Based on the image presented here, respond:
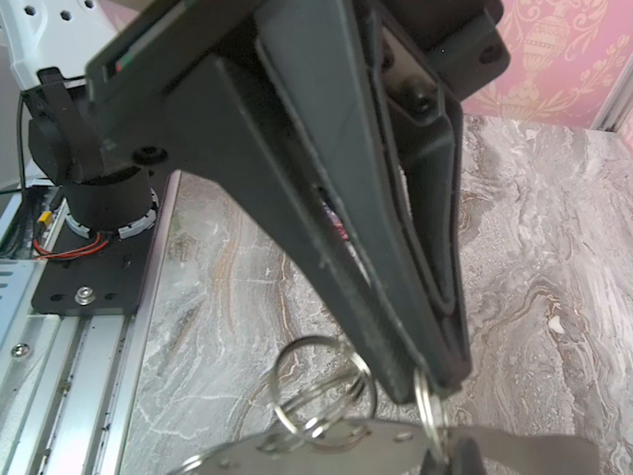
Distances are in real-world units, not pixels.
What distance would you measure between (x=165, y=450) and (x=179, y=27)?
1.070 feet

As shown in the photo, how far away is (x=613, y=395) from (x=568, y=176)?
34.3cm

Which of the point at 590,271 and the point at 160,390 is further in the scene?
the point at 590,271

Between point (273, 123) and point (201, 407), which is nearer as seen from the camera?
point (273, 123)

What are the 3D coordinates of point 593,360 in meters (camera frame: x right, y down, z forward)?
(0.289, 0.124, 0.432)

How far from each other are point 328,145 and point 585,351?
18.30 inches

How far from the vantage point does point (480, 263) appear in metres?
0.505

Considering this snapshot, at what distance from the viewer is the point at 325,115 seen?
3.61 inches

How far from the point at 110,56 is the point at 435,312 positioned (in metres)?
0.097

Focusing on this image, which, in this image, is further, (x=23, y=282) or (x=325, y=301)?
(x=23, y=282)

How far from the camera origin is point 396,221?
0.293 feet

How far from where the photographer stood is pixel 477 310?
0.462 metres

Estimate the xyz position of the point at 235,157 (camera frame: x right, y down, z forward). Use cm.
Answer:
(-1.6, -1.6, 10.5)

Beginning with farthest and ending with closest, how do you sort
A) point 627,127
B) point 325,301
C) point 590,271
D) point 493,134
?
point 627,127
point 493,134
point 590,271
point 325,301

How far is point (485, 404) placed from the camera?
0.399 metres

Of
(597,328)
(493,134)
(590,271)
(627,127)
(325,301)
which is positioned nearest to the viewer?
(325,301)

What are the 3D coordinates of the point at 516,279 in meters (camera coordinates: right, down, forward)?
(0.230, 0.047, 0.494)

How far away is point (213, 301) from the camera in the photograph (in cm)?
45.1

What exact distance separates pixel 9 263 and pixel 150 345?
0.442 ft

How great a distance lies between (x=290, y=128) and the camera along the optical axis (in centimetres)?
11.1

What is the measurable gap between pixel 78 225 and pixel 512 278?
425 mm

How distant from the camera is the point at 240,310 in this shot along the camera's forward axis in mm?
448

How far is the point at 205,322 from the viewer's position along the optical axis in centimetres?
43.8
